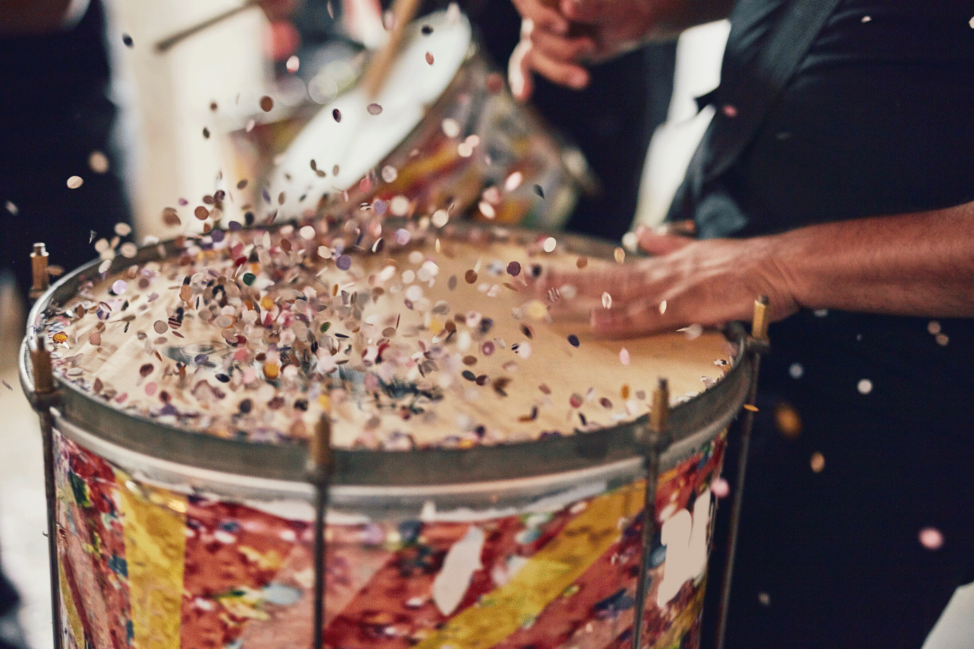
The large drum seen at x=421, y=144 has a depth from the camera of 132.5 centimeters.
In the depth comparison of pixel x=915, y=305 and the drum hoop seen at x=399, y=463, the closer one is the drum hoop seen at x=399, y=463.
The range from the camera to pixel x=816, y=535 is 119.5 centimeters.
